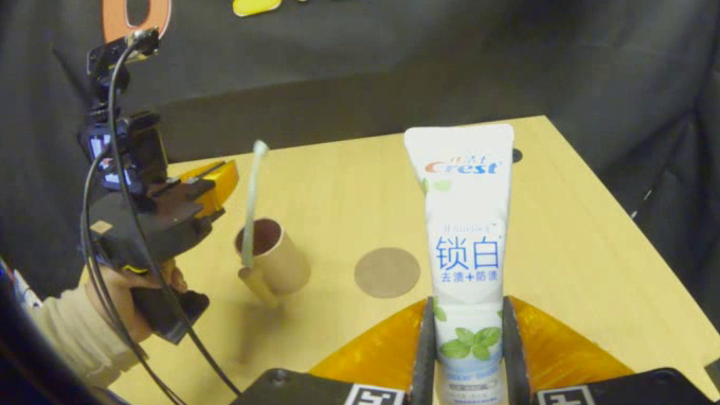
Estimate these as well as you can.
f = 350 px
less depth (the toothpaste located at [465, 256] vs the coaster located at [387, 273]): the toothpaste
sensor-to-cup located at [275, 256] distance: 41.5 centimetres
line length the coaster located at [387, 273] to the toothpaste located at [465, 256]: 34.7 centimetres
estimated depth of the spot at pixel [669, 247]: 64.7 centimetres
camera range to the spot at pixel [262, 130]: 75.6 centimetres
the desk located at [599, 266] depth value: 36.5 centimetres
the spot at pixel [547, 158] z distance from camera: 55.8 centimetres
